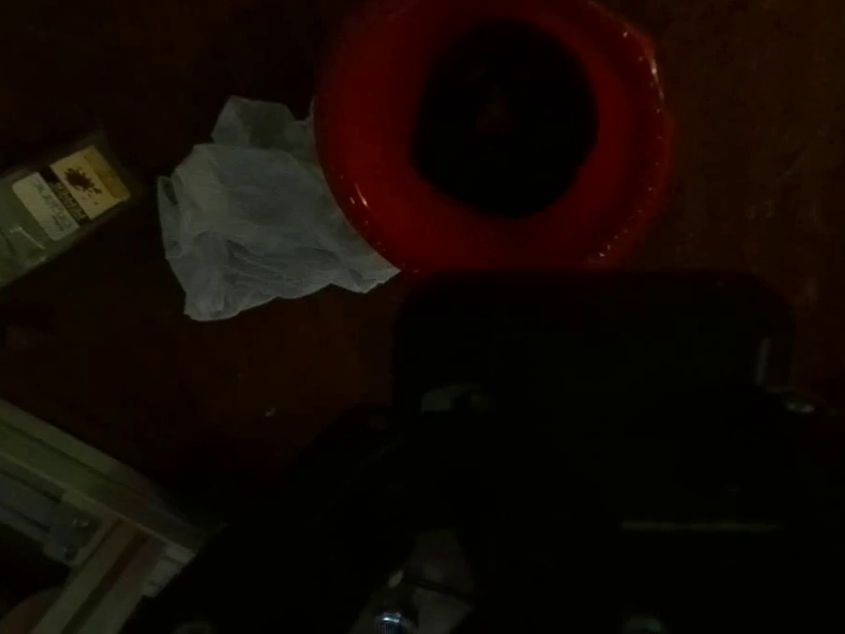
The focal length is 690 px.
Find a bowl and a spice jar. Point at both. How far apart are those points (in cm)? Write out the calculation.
Bowl: at (374, 143), depth ≈ 31.2 cm
Spice jar: at (30, 214), depth ≈ 31.6 cm
Offset across the image ≈ 16.1 cm
Depth offset = 31.6 − 31.2 = 0.4 cm
Total distance = √(offset across the image² + depth offset²) = √(16.1² + 0.4²) = 16.1 cm
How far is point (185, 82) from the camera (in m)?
0.350
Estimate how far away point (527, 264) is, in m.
0.320
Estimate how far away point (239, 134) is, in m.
0.350
